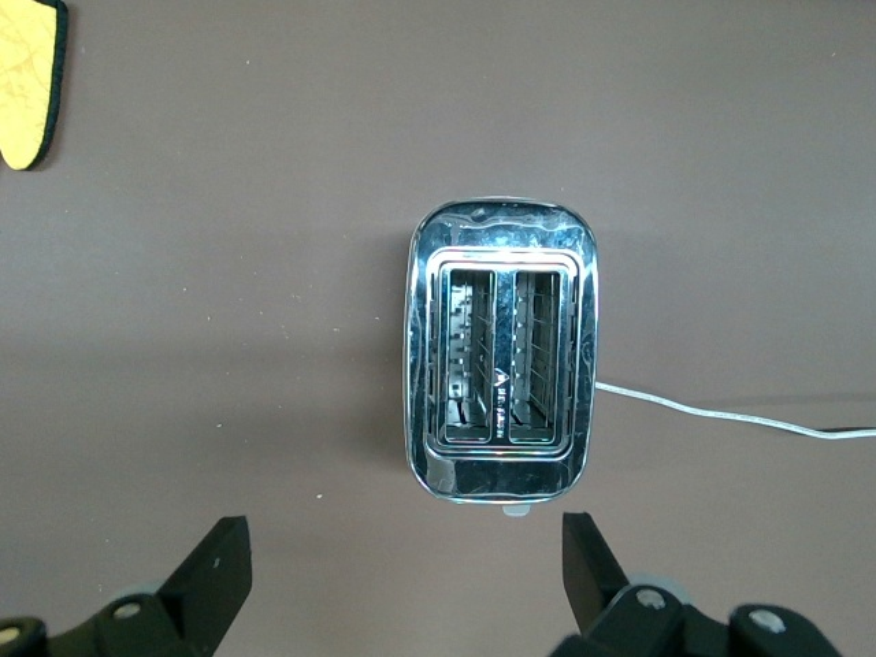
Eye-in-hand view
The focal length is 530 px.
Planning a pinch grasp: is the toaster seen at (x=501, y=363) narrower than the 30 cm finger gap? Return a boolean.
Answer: true
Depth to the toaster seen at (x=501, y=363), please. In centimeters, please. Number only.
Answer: 42.6
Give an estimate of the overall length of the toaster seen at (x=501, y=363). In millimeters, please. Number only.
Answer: 245
